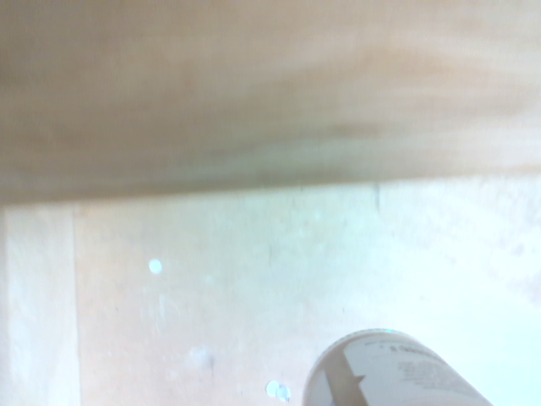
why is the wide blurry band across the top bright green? it isn't green, it's brown like wood.
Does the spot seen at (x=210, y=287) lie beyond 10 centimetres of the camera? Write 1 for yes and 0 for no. 1
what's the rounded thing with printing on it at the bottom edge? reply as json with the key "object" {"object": "cylindrical container"}
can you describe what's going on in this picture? a blurry brown wooden-looking piece fills the top, above a pale, washed-out surface with a few light spots. a whitish cylindrical container with printing and a darker band pokes in from the bottom, and a lighter strip runs down the left side.
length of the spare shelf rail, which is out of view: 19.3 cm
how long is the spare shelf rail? the spare shelf rail is 19.3 cm long.
